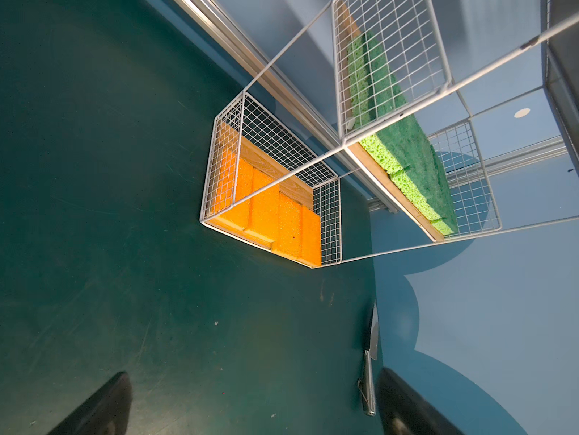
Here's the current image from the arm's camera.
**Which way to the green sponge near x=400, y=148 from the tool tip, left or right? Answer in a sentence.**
Relative to the gripper, the green sponge near x=400, y=148 is on the right.

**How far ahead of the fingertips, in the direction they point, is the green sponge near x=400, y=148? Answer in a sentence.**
The along-axis distance from the fingertips to the green sponge near x=400, y=148 works out to 175 millimetres.

